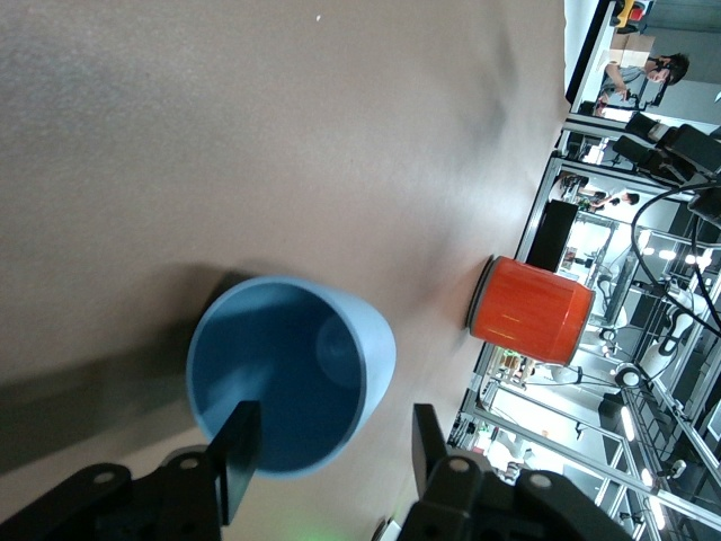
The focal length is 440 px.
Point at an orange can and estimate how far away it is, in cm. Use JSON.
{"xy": [530, 310], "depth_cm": 82.8}
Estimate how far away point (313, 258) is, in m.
0.251
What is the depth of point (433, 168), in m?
0.386
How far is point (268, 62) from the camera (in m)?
0.169
